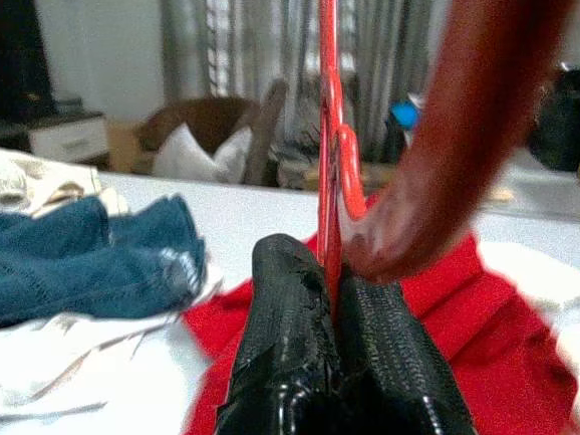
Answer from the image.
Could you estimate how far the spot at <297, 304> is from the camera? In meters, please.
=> approx. 0.065 m
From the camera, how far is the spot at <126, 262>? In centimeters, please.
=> approx. 39.3 cm
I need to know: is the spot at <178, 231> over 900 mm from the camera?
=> no
